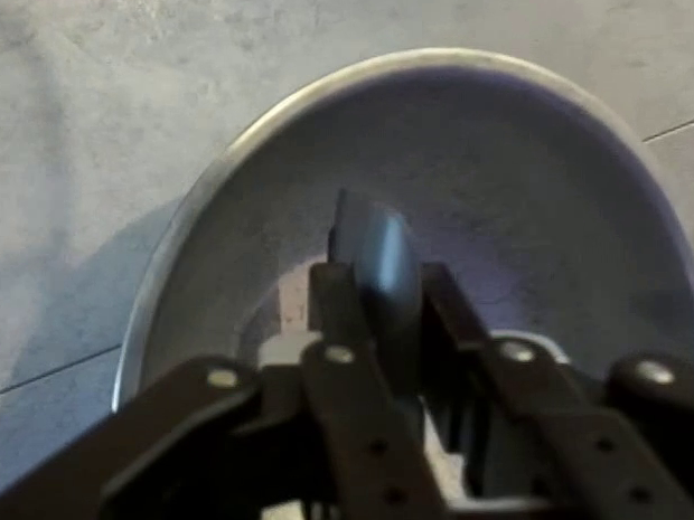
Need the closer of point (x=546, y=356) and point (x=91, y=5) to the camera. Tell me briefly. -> That's point (x=546, y=356).
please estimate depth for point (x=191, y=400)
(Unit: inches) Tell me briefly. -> Maybe 4.5 inches.
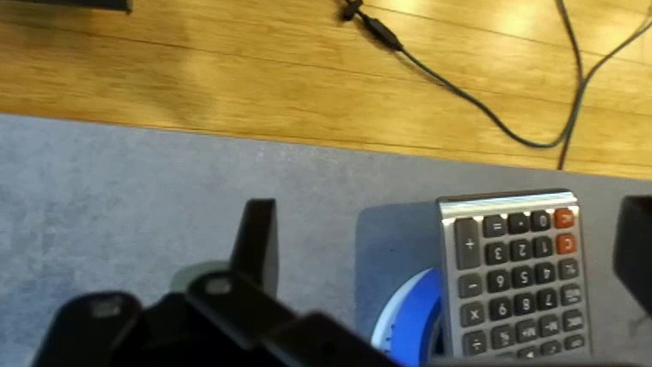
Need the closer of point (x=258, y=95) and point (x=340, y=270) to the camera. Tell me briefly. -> That's point (x=340, y=270).
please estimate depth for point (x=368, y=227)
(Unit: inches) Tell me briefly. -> Maybe 13.4 inches.
